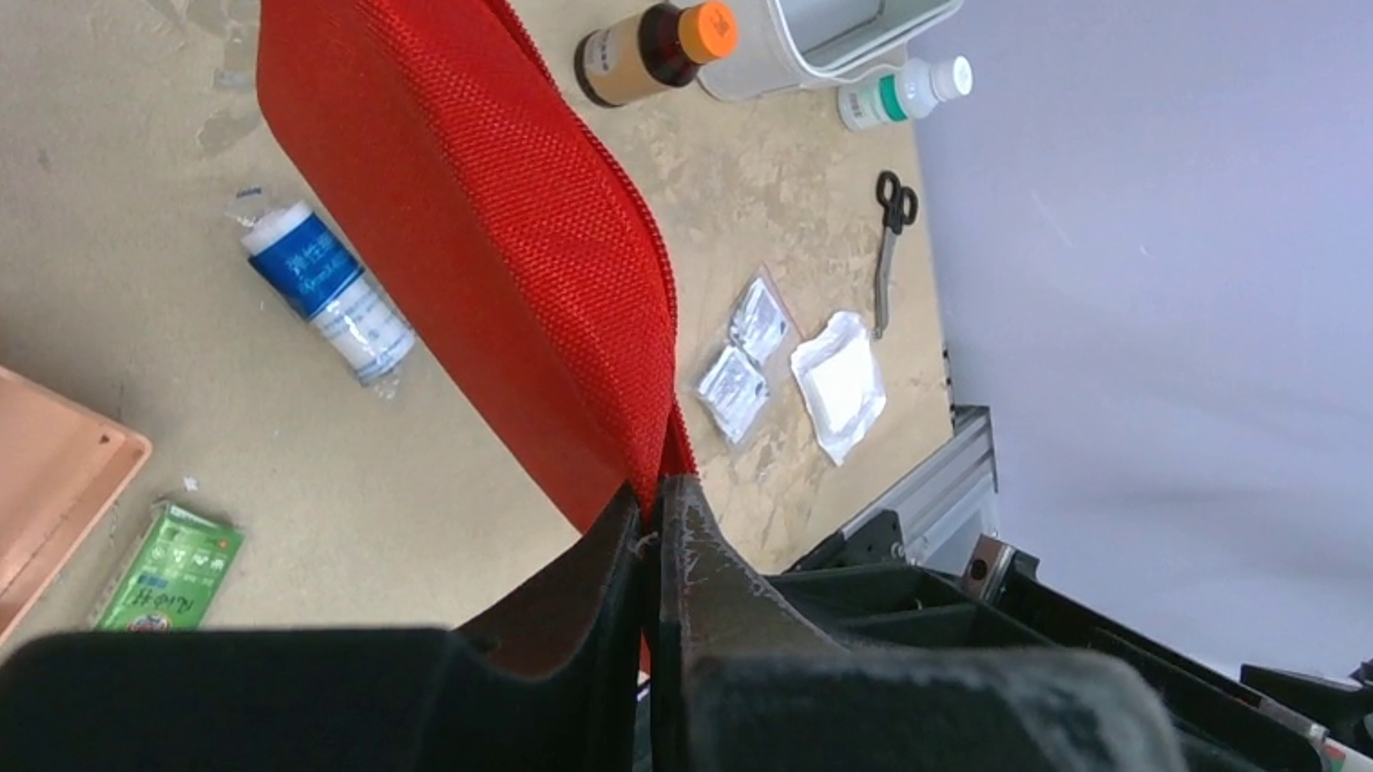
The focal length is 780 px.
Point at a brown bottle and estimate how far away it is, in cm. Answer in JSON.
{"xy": [643, 57], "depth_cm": 41.6}
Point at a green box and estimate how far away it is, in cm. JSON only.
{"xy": [178, 564], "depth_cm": 30.8}
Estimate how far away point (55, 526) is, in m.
0.290
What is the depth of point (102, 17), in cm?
30.1
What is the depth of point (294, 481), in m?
0.356
